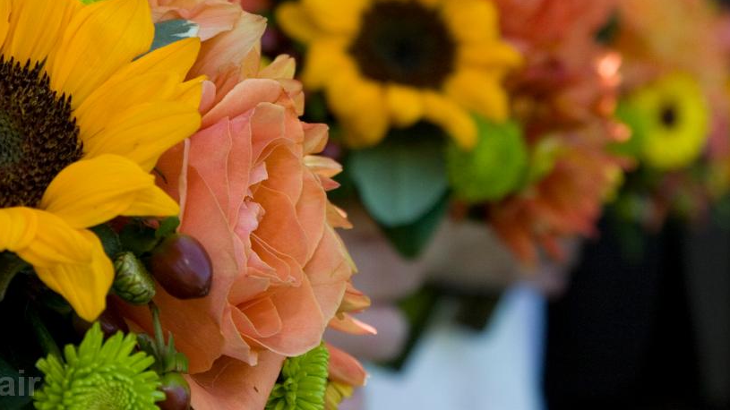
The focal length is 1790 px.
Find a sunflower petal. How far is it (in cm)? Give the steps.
Location: (104, 192)
Edge pixels: (42, 194), (171, 199)
Size in the image = sqrt((171 - 42)^2 + (199 - 194)^2) = 129 px
True size: about 3.3 cm
Distance = focal length * true size / size in the image = 1790 * 3.3 / 129 = 45.8 cm
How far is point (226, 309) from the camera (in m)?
0.479
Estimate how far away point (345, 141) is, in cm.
72.8
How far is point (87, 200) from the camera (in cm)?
45.2
